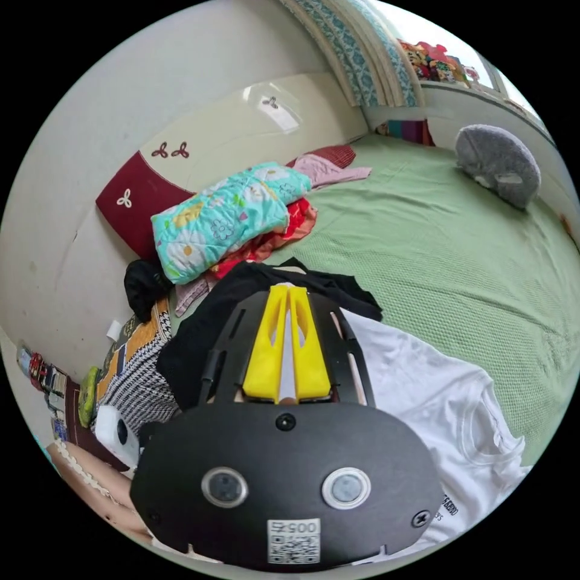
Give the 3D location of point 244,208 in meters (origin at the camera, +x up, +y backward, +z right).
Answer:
(0.227, -0.398, -0.124)

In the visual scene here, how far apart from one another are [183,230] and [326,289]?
40.9 centimetres

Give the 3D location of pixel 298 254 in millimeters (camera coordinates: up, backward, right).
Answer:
(104, -430, 17)

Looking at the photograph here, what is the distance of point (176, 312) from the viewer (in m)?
0.474

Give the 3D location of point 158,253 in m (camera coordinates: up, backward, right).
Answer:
(0.114, -0.371, -0.371)

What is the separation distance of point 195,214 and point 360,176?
595 millimetres

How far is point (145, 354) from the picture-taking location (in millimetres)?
473

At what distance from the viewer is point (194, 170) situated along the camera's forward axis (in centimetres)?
51.4

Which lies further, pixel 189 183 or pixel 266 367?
pixel 189 183

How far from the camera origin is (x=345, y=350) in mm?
73

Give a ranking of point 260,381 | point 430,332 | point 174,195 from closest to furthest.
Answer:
point 260,381, point 430,332, point 174,195

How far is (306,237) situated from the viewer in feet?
1.513

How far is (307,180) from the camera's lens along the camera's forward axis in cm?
49.7

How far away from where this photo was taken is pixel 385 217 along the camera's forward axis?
1.242 ft

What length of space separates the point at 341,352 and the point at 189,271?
1.483 ft

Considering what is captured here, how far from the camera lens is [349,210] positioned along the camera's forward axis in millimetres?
449

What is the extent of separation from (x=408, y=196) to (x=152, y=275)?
2.997 ft

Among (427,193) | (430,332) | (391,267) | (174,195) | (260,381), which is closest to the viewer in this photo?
(260,381)

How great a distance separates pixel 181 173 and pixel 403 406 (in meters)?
0.948

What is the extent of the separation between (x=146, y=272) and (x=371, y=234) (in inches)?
29.99

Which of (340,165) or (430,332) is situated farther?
(340,165)

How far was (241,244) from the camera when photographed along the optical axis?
43.2 centimetres

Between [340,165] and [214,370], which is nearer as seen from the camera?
[214,370]
